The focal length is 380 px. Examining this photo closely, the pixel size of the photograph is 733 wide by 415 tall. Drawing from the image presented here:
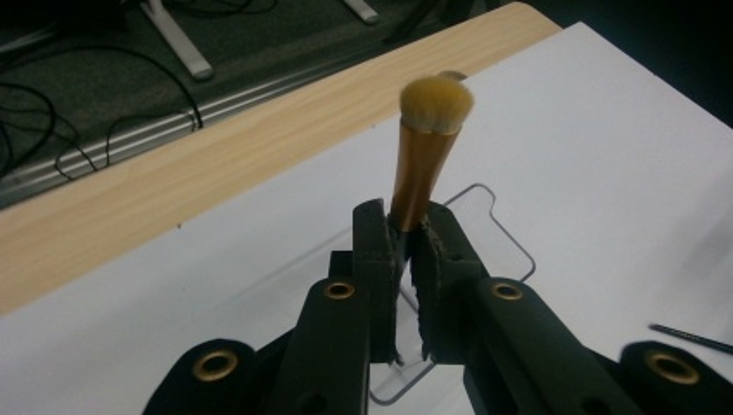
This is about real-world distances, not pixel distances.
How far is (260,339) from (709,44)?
2.175ft

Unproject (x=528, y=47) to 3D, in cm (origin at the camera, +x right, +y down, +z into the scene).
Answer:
(21.1, -21.0, 48.8)

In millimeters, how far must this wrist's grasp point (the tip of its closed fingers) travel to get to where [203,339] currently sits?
201

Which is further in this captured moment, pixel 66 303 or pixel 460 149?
pixel 460 149

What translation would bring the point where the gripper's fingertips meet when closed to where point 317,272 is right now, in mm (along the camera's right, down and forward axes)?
(-48, 42, 176)

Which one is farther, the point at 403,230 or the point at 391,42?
the point at 391,42

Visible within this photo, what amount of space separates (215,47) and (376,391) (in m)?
1.404

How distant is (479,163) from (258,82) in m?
1.110

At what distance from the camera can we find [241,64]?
1.320 m

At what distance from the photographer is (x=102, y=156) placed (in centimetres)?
107.0

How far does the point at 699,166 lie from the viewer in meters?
0.423

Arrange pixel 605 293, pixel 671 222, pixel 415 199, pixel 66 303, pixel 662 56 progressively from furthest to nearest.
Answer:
pixel 662 56
pixel 671 222
pixel 605 293
pixel 66 303
pixel 415 199

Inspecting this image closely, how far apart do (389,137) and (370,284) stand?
30.4 centimetres

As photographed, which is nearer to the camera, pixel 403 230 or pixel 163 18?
pixel 403 230

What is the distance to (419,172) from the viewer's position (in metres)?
0.079

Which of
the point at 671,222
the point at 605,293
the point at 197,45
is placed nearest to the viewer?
the point at 605,293

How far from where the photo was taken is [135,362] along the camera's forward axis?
24.0 cm

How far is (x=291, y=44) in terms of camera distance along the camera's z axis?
1.411 m

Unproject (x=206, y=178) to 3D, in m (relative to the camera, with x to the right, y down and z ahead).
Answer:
(-0.145, -0.026, 0.339)

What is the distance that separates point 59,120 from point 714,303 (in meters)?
1.491

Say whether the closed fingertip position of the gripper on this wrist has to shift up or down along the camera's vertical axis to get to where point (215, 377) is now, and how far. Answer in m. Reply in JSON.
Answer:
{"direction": "down", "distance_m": 0.017}

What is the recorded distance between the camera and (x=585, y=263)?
0.334 m

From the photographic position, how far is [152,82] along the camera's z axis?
123.0cm

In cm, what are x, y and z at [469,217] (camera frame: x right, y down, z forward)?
(6.6, 0.6, 24.2)

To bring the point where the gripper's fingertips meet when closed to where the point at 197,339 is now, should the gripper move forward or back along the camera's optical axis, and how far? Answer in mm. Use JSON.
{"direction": "forward", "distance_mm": 138}

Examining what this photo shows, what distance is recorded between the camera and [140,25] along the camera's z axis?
134.1cm
